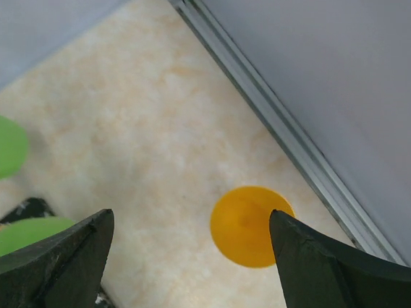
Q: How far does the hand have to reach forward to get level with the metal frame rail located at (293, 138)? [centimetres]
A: around 26.1 centimetres
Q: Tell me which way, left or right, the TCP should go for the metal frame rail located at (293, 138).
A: right
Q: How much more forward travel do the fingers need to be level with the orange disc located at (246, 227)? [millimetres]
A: around 63 millimetres
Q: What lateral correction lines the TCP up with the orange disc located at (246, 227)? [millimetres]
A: 52 millimetres right
